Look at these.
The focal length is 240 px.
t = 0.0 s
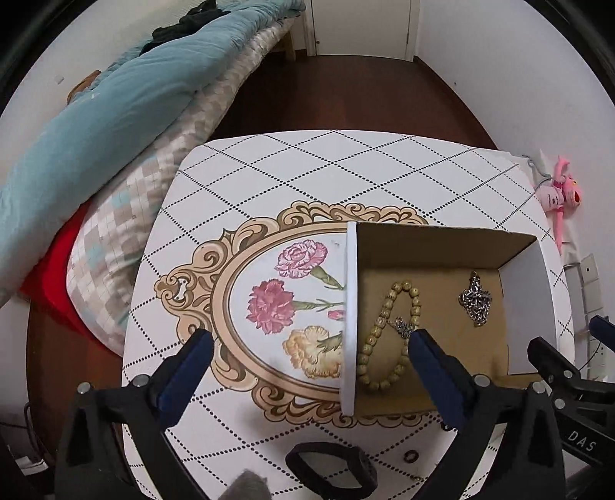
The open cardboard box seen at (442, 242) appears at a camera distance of 161 mm.
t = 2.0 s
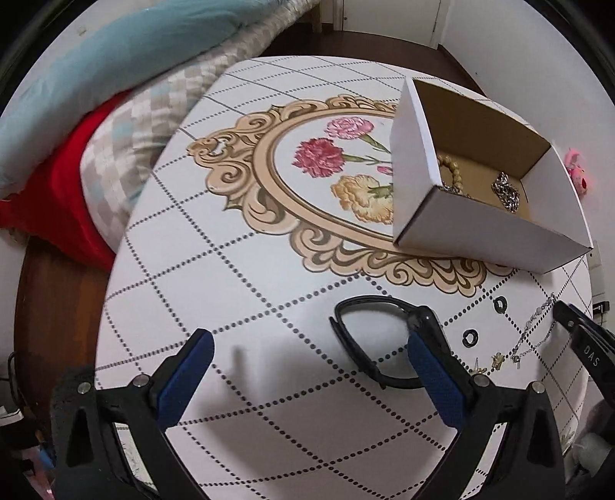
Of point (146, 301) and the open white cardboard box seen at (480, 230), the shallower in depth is the open white cardboard box seen at (480, 230).
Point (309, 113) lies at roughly 210 mm from the camera.
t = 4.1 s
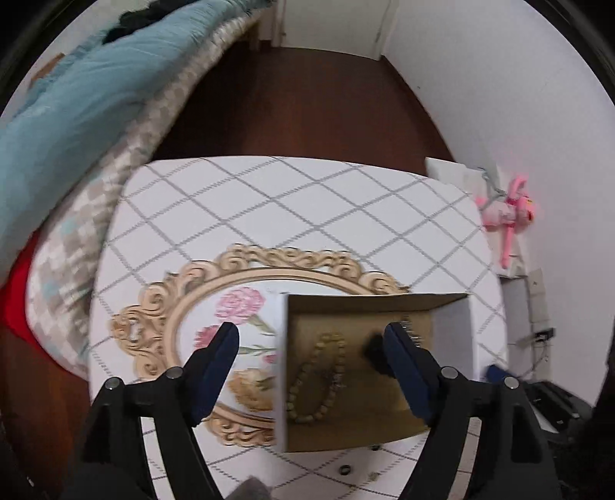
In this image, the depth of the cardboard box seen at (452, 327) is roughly 205 mm.
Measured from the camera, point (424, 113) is 1083 mm away.
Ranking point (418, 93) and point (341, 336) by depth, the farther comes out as point (418, 93).
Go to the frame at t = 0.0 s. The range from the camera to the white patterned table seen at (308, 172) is 262 mm.
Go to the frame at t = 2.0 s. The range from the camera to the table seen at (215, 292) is 153 mm.
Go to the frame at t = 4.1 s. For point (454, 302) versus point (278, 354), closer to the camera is point (278, 354).
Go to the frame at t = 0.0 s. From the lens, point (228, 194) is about 260 mm away.
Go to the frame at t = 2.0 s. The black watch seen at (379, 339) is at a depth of 141 mm.
